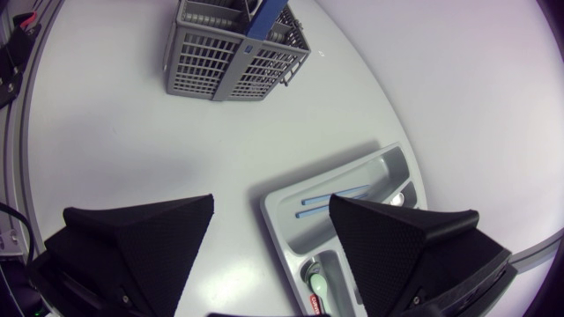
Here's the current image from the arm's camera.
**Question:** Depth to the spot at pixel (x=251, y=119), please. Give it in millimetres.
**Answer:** About 283 mm from the camera.

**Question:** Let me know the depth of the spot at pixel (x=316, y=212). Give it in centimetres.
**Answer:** Somewhere near 28 cm.

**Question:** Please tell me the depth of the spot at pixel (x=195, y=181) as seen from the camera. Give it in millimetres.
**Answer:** Somewhere near 213 mm.

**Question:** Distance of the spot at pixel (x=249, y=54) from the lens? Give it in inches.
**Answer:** It's 7 in away.

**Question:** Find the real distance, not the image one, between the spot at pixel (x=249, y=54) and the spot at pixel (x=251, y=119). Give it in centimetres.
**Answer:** That's roughly 11 cm.

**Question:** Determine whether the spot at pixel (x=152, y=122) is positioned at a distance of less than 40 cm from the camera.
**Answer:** Yes.

